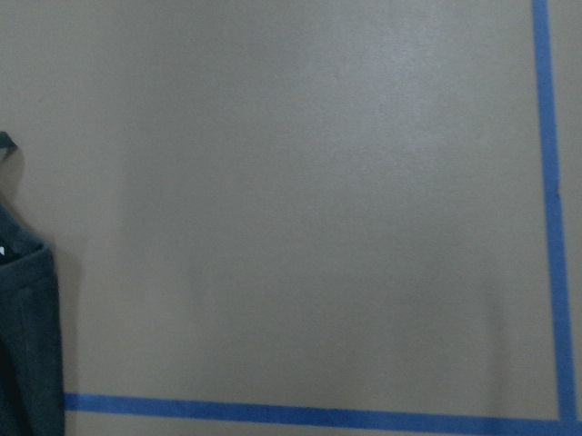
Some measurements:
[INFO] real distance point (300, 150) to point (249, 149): 3.2cm
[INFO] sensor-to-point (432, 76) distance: 26.0cm
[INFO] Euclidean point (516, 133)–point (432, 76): 6.1cm
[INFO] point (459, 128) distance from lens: 25.3cm
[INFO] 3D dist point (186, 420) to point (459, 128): 23.2cm
